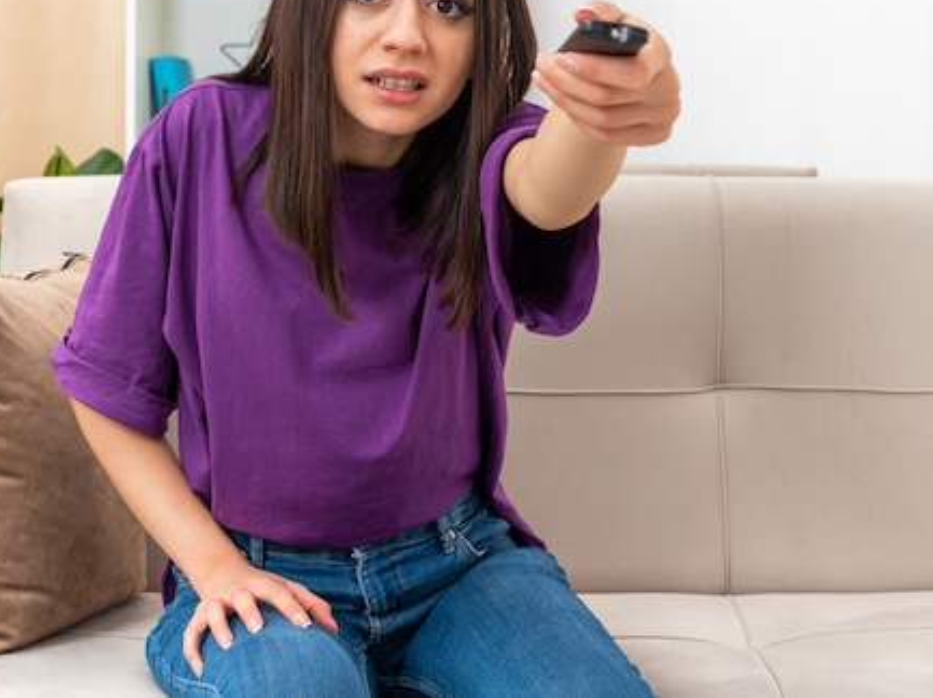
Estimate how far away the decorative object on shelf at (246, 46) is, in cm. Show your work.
Opposite edges: (219, 51), (266, 23)
True size ≈ 12.1 cm
Size in the image = sqrt((266 - 219)^2 + (51 - 23)^2) = 55 px
Focal length ≈ 1450 px
Depth = focal length * true size / size in the image = 1450 * 12.1 / 55 = 319.0 cm
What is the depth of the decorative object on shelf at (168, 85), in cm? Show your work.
Opposite edges: (153, 56), (153, 116)
True size ≈ 12.7 cm
Size in the image = 116 - 56 = 60 px
Depth = focal length * true size / size in the image = 1450 * 12.7 / 60 = 306.9 cm
